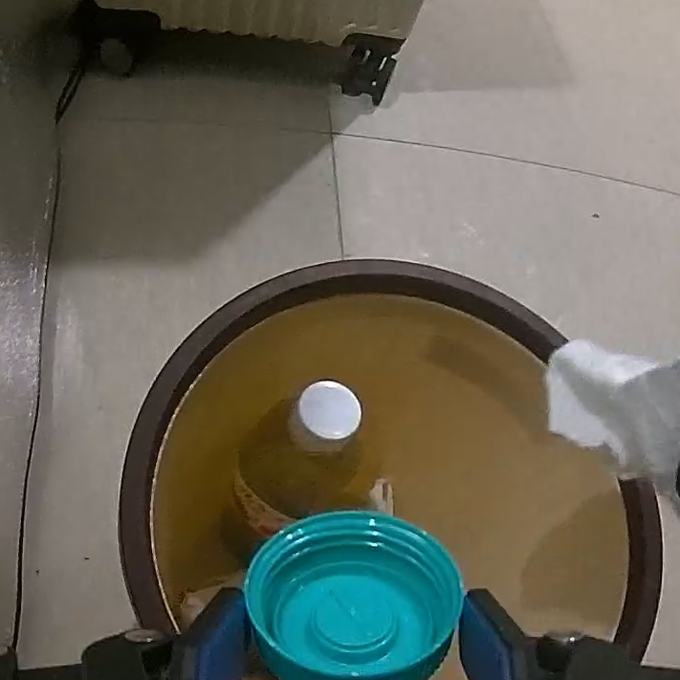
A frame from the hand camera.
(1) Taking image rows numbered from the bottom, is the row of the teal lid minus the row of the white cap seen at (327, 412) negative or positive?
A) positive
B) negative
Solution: B)
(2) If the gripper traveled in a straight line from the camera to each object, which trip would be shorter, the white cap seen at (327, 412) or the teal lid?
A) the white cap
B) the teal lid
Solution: B)
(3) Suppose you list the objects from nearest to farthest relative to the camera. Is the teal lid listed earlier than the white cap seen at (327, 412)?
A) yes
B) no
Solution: A)
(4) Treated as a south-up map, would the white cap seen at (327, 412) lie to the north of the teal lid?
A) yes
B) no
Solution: B)
